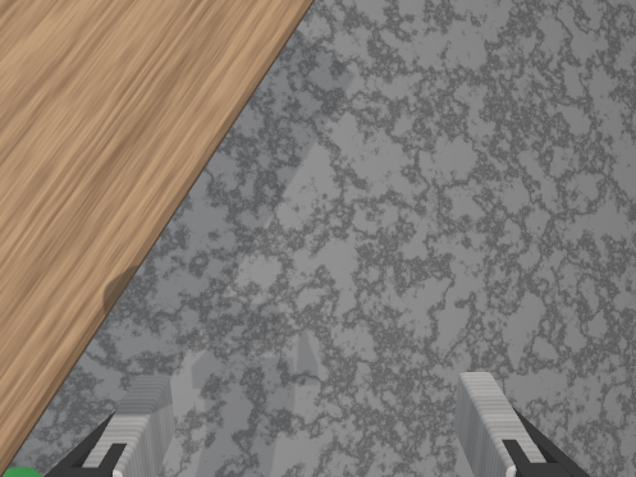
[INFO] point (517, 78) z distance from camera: 1192 mm.
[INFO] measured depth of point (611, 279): 1262 mm.
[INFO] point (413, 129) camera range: 1092 mm.
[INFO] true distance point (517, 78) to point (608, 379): 811 mm.
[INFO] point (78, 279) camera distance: 124 mm.
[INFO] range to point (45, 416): 836 mm.
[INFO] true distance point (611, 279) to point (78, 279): 1416 mm.
